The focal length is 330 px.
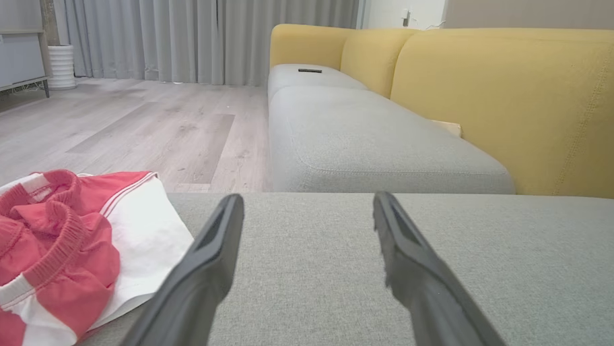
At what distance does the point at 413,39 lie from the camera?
1573mm

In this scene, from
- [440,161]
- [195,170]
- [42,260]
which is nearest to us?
[42,260]

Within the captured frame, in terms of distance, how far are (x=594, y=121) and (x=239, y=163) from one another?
1324 millimetres

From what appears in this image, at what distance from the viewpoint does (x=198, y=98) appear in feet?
9.742

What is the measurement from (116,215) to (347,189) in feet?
1.611

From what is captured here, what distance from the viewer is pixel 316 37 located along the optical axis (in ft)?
9.312

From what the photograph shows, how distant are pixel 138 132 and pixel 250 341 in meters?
1.945

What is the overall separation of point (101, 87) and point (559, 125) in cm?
352.3

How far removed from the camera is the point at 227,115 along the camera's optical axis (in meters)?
2.446

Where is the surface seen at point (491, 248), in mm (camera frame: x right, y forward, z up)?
(219, 386, -89)

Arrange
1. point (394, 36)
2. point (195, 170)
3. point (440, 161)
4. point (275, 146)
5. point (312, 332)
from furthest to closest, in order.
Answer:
1. point (394, 36)
2. point (195, 170)
3. point (275, 146)
4. point (440, 161)
5. point (312, 332)

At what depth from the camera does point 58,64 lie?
9.012 ft

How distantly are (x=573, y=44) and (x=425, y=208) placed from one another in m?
0.621

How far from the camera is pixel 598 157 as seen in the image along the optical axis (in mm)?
710

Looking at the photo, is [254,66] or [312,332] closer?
[312,332]

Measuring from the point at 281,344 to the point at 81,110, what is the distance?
260.4 centimetres

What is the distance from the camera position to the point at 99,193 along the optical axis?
1.132 feet

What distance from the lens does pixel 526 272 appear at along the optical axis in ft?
1.143

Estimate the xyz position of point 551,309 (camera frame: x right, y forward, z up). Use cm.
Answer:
(23.1, 30.2, -12.9)

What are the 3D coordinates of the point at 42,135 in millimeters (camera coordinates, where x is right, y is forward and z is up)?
(-1452, 1756, 208)

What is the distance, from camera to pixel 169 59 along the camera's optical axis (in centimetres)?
359.2

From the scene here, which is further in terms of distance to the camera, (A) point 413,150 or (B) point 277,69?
(B) point 277,69

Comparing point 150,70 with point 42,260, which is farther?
point 150,70
